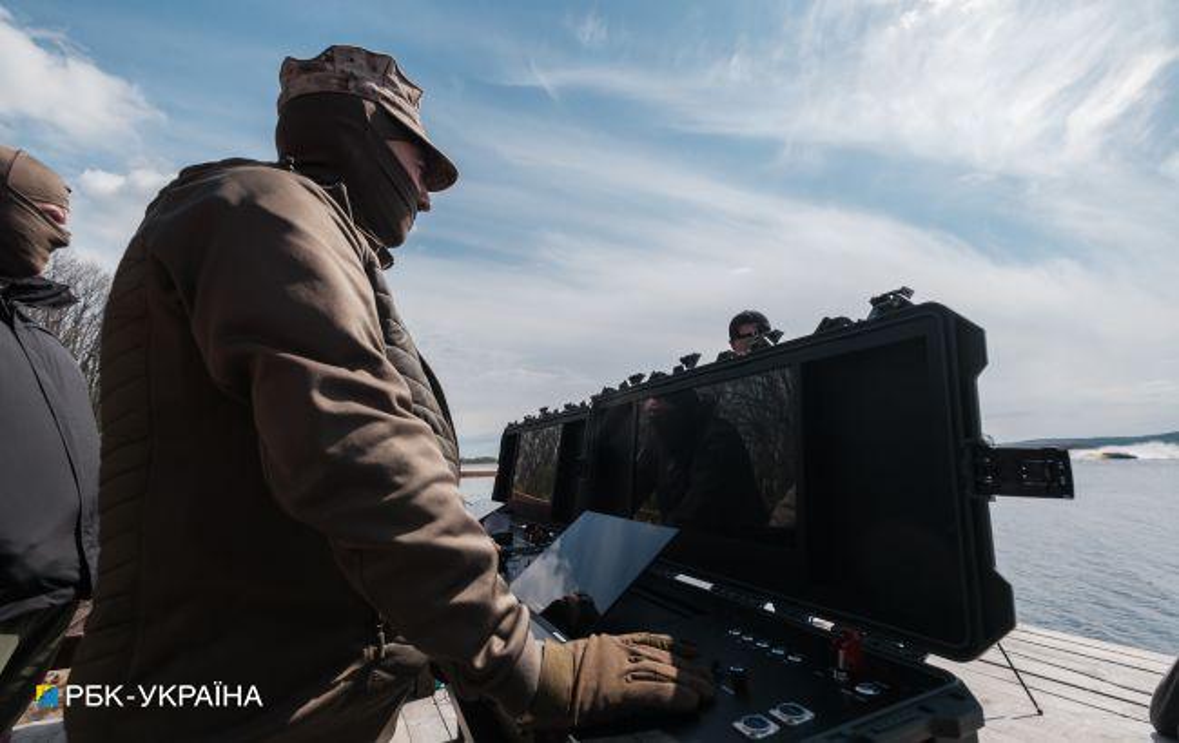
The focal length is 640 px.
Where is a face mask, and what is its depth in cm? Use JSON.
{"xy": [352, 160], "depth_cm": 92.1}
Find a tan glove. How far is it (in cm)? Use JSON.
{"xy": [617, 680], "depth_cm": 72.7}
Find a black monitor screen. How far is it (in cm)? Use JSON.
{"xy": [721, 457], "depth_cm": 120.4}
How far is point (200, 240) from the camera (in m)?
0.644
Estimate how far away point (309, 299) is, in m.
0.617
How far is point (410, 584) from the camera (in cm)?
60.1
